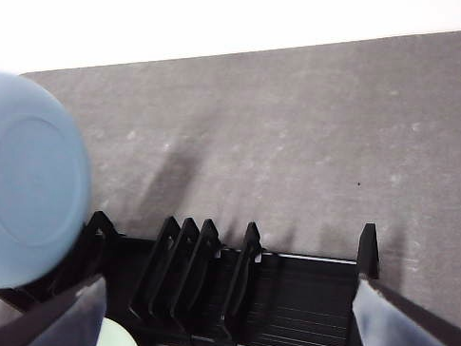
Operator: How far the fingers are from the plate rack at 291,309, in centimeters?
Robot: Approximately 30.9 cm.
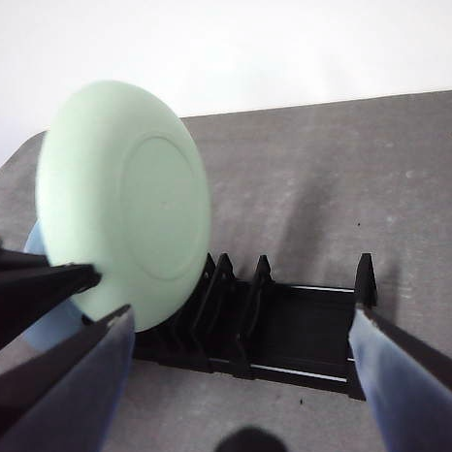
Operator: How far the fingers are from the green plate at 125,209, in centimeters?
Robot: Approximately 22.5 cm.
